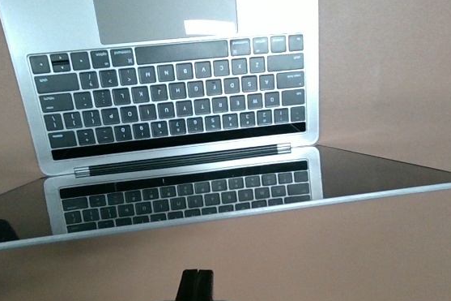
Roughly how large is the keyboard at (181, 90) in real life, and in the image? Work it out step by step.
Physical size ≈ 27.0 cm
Endpoints: (41, 107), (304, 77)
Apparent size = sqrt((304 - 41)^2 + (107 - 77)^2) = 265 px
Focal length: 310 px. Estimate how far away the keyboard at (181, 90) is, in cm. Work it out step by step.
Depth = focal length * physical size / apparent size = 310 * 27.0 / 265 = 31.6 cm
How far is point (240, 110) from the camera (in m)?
0.34
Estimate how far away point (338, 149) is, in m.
0.35
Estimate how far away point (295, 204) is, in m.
0.20
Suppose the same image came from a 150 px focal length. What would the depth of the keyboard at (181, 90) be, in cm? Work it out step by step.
Depth = focal length * physical size / apparent size = 150 * 27.0 / 265 = 15.3 cm
